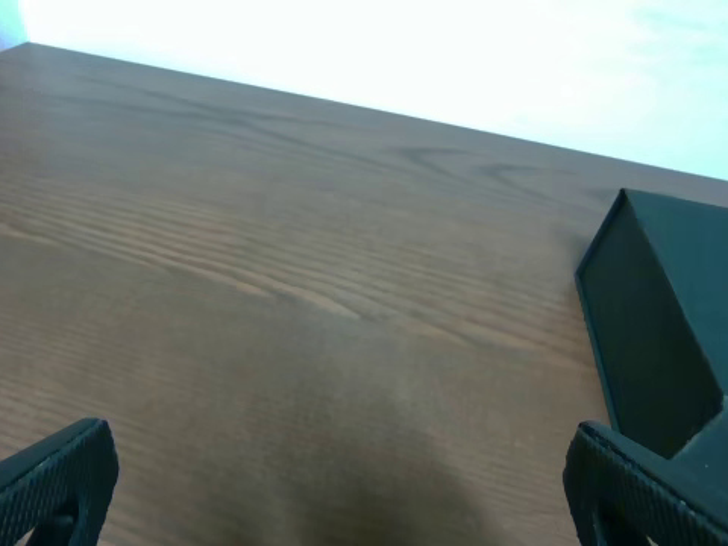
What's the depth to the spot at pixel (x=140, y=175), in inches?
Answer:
16.5 in
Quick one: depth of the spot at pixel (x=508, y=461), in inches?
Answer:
10.5 in
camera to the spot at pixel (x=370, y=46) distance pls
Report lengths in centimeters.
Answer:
57.9 cm
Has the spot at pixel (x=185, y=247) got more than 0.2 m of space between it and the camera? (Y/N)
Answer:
Y
